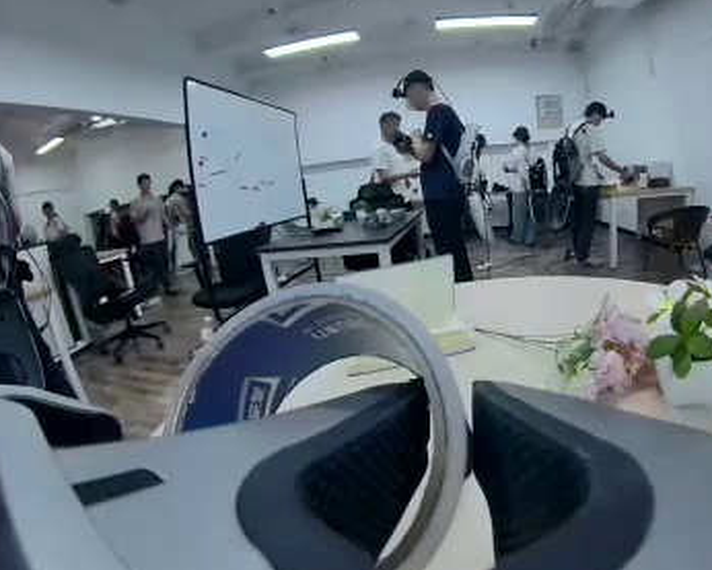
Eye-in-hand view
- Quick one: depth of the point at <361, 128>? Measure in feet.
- 15 ft
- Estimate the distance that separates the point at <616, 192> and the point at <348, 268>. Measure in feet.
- 8 ft
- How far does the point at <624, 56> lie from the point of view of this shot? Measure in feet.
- 8 ft
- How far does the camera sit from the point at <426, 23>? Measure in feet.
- 11 ft
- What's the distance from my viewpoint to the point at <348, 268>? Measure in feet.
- 8 ft
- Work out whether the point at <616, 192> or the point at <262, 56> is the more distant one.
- the point at <262, 56>
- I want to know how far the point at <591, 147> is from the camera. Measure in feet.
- 7 ft
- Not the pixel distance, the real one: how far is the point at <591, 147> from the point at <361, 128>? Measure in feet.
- 11 ft
